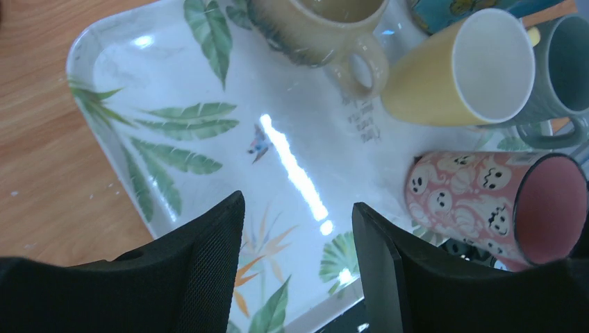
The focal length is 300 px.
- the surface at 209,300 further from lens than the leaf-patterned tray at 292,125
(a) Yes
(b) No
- (b)
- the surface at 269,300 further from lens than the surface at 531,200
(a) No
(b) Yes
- (b)
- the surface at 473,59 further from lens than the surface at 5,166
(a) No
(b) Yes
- (b)
